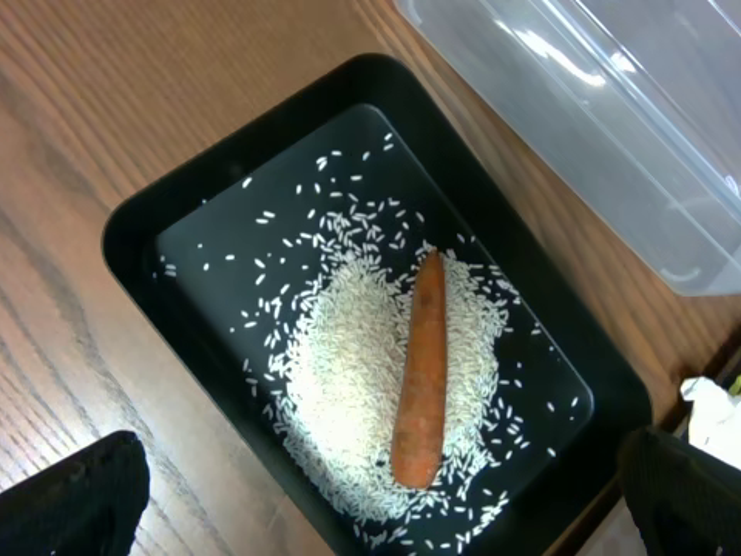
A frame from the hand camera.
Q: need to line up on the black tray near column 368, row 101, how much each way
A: Move the gripper 0.3 inches to the left and 1.4 inches up.
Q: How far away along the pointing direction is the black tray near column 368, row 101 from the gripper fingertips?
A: Close to 9.8 inches.
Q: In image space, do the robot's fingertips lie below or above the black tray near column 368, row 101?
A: The robot's fingertips appear below the black tray near column 368, row 101 in the photo.
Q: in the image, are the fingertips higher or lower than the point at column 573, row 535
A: In the image, the fingertips appear higher than the point at column 573, row 535.
